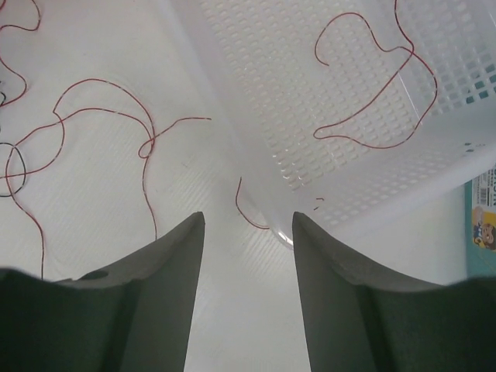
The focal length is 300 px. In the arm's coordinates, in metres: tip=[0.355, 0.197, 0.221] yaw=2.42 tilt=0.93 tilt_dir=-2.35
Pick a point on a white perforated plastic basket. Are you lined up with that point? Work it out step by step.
White perforated plastic basket: pixel (246, 49)
Where the gripper would land if it went straight down: (235, 213)
Error right in the image ≈ 0.012 m
Error up in the image ≈ 0.192 m
Image right, in the arm's axes = (cos(yaw), sin(yaw)) = (cos(2.42), sin(2.42)) = (-0.751, 0.661)
Image up, in the arm's axes = (-sin(yaw), cos(yaw)) = (-0.661, -0.751)
Move = error right × image right + error up × image up = 0.012 × (-0.751, 0.661) + 0.192 × (-0.661, -0.751) = (-0.136, -0.136) m
Goal = tip + move = (0.355, 0.197) + (-0.136, -0.136) = (0.219, 0.061) m
Length of the move = √((-0.136)² + (-0.136)²) = 0.192 m
Lined up (within 0.02 m)? 0.192 ≥ 0.02, so no
